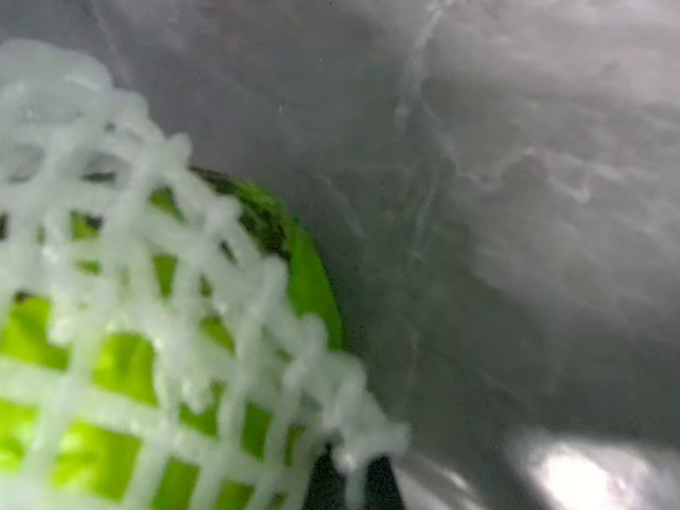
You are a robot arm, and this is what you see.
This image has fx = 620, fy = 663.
Relative to the camera, is point (444, 14) nearer than point (178, 28)? (yes/no)
Yes.
What distance separates point (506, 183) from point (444, 14)? I need it in m.
0.030m.
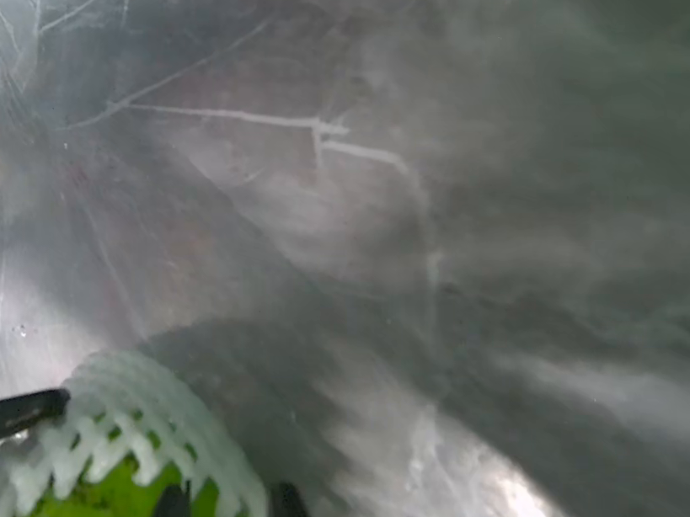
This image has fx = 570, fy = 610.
Relative to the camera, is point (440, 94) nearer than point (99, 266)? (yes/no)
Yes.
What distance separates point (497, 301) from point (435, 443)? I need it in m.
0.031m.
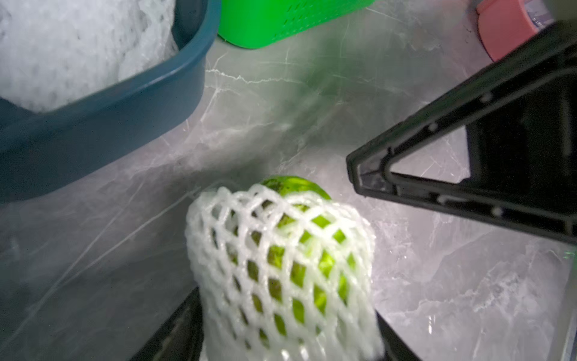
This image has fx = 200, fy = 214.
Relative to the camera, is point (400, 58) nearer than the dark tub located at (125, 103)? (yes/no)
No.
What distance separates point (89, 34) from the dark tub located at (125, 103)? I need it in m.
0.072m.
